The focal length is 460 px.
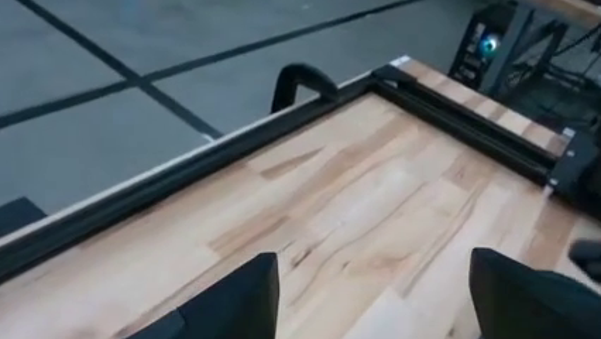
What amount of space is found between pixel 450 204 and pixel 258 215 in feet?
0.797

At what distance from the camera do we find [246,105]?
2221 millimetres

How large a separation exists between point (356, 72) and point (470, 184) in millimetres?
2199

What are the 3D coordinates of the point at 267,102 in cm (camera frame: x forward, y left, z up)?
(227.0, 15.7, 32.5)

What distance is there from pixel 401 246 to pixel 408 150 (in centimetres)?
18.9

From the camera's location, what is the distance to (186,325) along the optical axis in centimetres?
6.9

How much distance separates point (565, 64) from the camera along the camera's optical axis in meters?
2.873

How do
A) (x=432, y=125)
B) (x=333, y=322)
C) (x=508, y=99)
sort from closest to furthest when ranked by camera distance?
1. (x=333, y=322)
2. (x=432, y=125)
3. (x=508, y=99)

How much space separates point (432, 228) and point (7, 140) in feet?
5.617

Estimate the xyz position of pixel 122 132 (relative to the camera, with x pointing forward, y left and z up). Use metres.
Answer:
(1.881, 0.708, 0.147)

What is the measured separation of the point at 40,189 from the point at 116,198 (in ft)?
4.326

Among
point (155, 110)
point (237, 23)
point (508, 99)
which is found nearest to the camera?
point (155, 110)

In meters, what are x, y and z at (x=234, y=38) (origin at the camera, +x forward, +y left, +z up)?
(2.728, 0.376, 0.756)

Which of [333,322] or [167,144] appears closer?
[333,322]

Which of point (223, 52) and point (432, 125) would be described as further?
point (223, 52)

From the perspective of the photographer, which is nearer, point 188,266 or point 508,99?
point 188,266

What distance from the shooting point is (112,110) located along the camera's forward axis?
1.975m

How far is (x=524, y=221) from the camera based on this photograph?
0.559 meters

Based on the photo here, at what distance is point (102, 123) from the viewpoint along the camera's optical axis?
1904mm

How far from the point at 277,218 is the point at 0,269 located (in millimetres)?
242

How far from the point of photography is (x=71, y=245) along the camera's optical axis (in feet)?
1.344

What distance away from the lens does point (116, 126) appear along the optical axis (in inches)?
74.98

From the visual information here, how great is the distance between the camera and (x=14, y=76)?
2.026 meters
